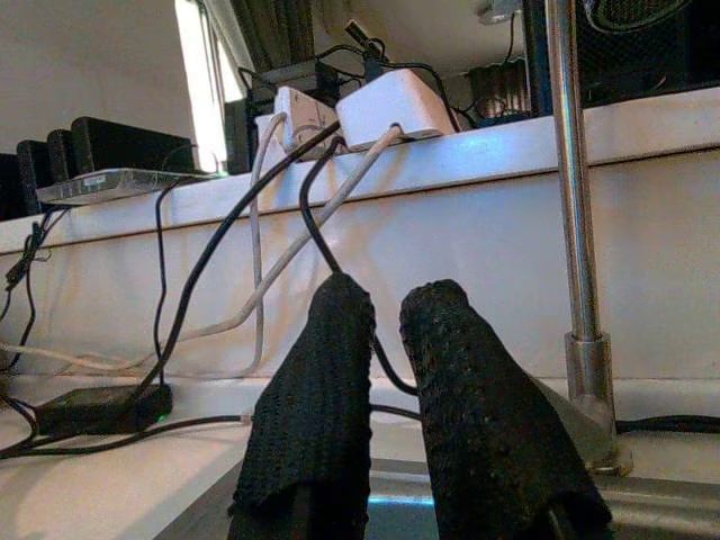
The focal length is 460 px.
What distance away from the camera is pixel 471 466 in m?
0.064

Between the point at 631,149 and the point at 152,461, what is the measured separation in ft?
1.494

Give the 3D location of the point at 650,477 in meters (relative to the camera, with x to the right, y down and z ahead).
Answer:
(0.184, 0.135, 0.285)

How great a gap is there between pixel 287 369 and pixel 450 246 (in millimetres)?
311

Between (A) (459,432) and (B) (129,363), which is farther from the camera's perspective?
(B) (129,363)

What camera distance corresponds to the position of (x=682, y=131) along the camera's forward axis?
0.948 feet

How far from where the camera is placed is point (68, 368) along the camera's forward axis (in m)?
0.546

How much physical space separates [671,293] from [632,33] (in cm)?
23.0

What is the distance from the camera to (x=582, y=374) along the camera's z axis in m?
0.292

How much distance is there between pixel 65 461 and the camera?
1.359ft

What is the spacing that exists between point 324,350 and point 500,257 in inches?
12.06

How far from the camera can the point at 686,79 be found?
366 millimetres

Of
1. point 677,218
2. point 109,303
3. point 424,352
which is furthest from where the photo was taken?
point 109,303

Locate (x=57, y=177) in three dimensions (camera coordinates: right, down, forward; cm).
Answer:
(-40.0, -11.7, 58.6)

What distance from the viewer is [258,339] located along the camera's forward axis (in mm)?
416

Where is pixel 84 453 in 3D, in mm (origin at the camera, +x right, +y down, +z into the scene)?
(-264, 179, 425)

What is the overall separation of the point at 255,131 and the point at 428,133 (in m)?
0.227

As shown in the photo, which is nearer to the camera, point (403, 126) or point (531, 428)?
point (531, 428)

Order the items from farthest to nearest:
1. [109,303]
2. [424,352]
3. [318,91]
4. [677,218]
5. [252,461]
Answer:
[109,303]
[318,91]
[677,218]
[424,352]
[252,461]

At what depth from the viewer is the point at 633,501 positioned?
26.7 cm

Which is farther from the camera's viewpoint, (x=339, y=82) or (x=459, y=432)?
(x=339, y=82)

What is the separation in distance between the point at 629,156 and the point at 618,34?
0.160m

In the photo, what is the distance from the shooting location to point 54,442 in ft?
1.465
